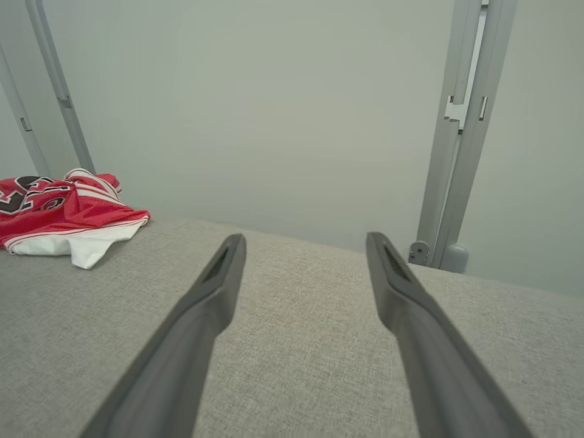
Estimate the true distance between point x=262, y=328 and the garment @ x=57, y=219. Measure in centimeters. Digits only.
34.8
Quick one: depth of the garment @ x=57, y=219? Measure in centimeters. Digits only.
39.8
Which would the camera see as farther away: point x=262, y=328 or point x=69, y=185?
point x=69, y=185
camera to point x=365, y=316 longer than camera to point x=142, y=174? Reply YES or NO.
NO
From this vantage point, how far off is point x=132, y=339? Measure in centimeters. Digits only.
22.4
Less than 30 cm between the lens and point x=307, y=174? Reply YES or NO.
NO
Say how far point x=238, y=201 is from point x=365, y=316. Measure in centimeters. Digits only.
54.7
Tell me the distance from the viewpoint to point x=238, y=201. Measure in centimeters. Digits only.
73.7
